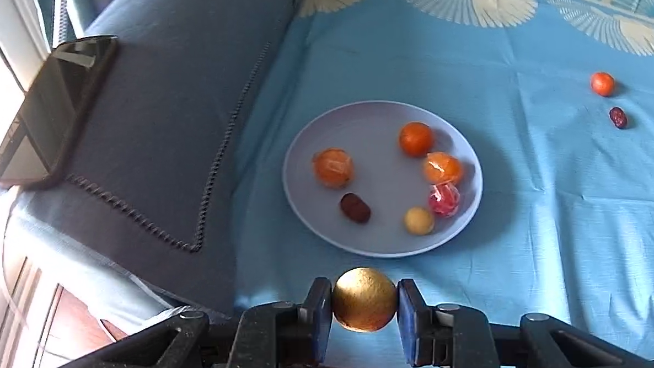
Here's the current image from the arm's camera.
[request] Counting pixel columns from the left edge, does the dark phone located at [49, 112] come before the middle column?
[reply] Yes
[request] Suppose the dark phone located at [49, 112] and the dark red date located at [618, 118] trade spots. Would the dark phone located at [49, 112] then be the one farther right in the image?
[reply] Yes
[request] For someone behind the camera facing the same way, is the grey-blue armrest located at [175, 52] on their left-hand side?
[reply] Yes
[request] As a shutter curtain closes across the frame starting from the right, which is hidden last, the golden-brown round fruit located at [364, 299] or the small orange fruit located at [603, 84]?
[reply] The golden-brown round fruit
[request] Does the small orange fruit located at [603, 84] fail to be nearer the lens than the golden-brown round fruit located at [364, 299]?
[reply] Yes
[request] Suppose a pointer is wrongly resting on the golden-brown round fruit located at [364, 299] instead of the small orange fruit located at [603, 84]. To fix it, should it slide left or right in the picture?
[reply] Right
